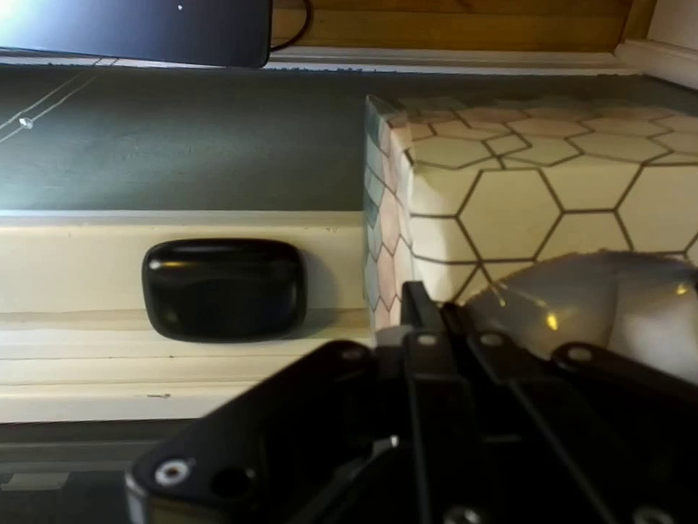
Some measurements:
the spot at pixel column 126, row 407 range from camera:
272 millimeters.
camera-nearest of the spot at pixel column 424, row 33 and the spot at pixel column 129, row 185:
The spot at pixel column 129, row 185.
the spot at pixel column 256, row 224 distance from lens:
301 millimeters.
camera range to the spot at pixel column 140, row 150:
527 millimeters.
